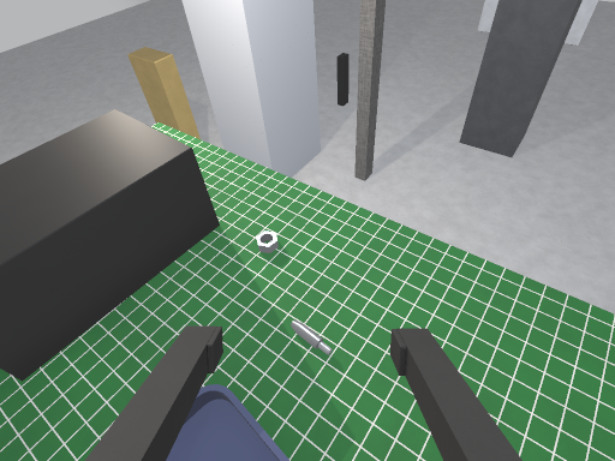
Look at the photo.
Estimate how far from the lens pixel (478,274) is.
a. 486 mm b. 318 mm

b

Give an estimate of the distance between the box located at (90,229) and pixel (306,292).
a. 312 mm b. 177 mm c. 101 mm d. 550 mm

b

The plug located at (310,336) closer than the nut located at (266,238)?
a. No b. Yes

b

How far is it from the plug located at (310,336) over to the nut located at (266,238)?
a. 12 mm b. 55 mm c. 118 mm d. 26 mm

c

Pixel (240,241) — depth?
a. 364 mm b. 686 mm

a

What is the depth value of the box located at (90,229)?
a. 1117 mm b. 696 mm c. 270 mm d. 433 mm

c

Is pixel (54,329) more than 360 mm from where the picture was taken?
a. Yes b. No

b

